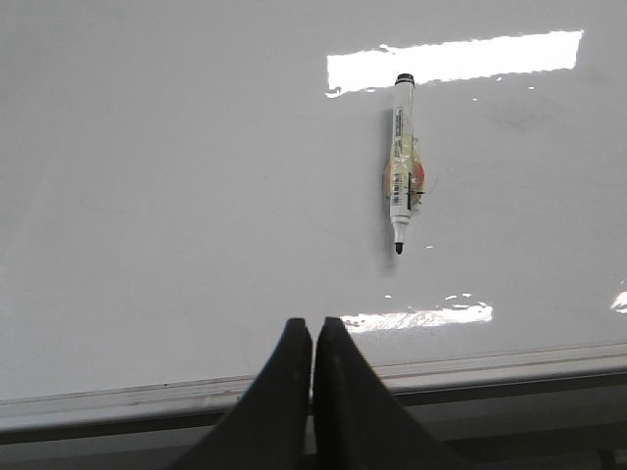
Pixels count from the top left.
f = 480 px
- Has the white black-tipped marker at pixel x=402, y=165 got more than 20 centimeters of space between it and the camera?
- Yep
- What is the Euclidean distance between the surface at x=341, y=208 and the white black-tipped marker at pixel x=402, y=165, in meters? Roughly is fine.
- 0.05 meters
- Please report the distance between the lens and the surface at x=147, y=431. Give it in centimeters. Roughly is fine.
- 32 centimeters
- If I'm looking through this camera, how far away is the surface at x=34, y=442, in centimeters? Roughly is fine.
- 31 centimeters
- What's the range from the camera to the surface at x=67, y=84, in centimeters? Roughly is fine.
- 39 centimeters
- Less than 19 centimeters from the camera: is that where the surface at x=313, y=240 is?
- Nope
